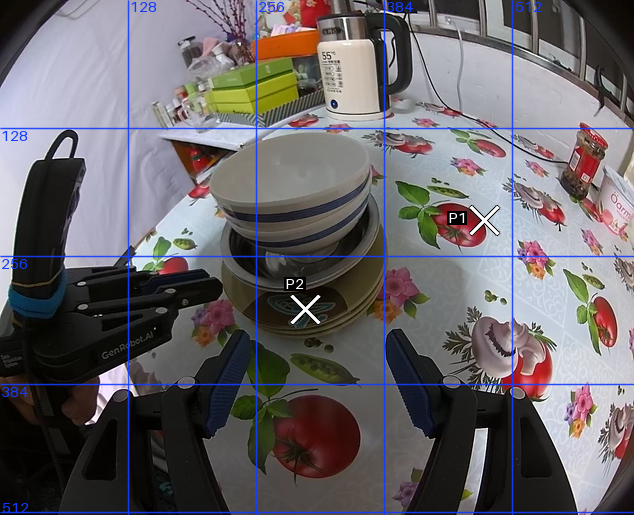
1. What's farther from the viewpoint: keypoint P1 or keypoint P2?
Keypoint P1
